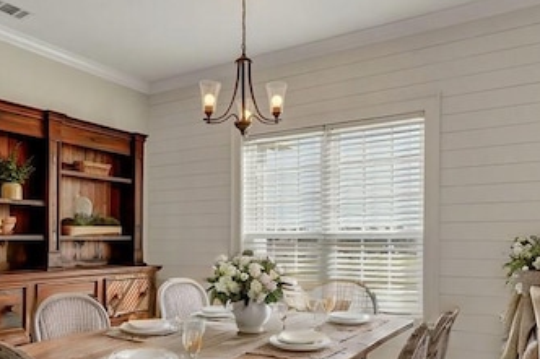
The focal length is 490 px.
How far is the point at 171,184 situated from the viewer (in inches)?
203

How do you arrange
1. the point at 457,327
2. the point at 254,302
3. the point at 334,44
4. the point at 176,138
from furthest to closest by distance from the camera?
the point at 176,138, the point at 334,44, the point at 457,327, the point at 254,302

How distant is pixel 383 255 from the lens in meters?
4.03

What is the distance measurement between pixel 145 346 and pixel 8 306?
1844mm

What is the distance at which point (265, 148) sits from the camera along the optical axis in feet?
15.5

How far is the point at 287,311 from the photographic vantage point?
310cm

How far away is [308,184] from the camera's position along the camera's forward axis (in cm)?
446

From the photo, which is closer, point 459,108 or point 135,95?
point 459,108

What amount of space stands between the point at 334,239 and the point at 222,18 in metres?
2.00

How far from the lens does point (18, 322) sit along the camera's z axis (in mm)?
3417

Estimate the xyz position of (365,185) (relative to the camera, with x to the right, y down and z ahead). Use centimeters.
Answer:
(79, 7, 418)

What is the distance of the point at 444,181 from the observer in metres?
3.79

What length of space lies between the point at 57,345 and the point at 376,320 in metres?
1.67

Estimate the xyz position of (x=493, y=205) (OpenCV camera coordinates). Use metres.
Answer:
(1.59, 0.20, 3.60)

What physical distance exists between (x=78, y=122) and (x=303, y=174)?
80.3 inches

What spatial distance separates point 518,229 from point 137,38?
332 centimetres

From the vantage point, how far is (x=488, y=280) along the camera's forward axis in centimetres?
356

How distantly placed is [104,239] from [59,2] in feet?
6.90

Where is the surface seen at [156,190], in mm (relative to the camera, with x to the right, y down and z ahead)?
(-1223, 138, 5252)

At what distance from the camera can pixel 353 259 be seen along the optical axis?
4158 mm

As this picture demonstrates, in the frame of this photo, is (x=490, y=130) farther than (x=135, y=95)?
No

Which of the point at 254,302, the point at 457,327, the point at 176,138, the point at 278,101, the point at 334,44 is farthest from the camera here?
the point at 176,138
